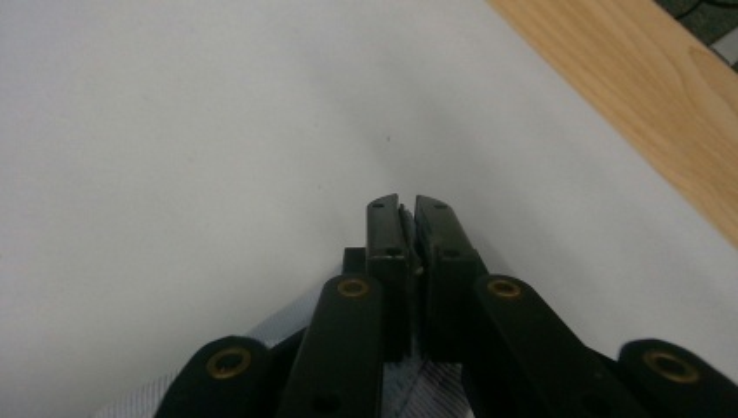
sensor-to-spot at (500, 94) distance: 16 centimetres
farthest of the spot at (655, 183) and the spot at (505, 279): the spot at (655, 183)
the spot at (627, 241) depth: 15 centimetres
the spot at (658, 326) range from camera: 14 centimetres
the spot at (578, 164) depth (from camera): 16 centimetres
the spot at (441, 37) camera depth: 17 centimetres
